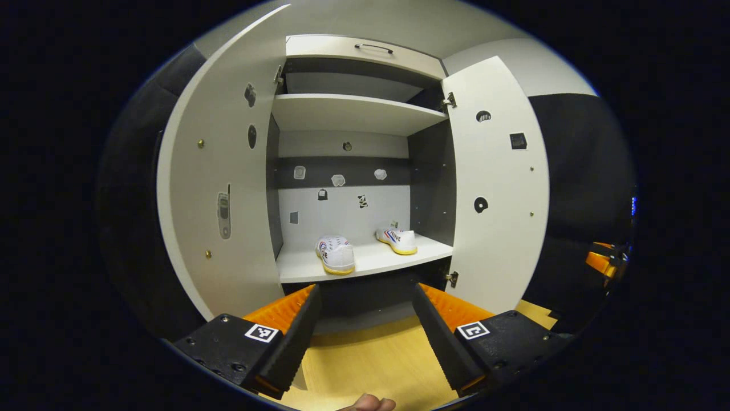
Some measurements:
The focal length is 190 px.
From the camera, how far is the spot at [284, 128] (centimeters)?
Roughly 49cm
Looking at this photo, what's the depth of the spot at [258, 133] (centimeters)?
Roughly 22cm
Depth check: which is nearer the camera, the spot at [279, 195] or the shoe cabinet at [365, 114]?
The shoe cabinet at [365, 114]
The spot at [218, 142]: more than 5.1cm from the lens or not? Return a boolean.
True
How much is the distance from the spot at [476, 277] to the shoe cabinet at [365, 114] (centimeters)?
Roughly 57cm
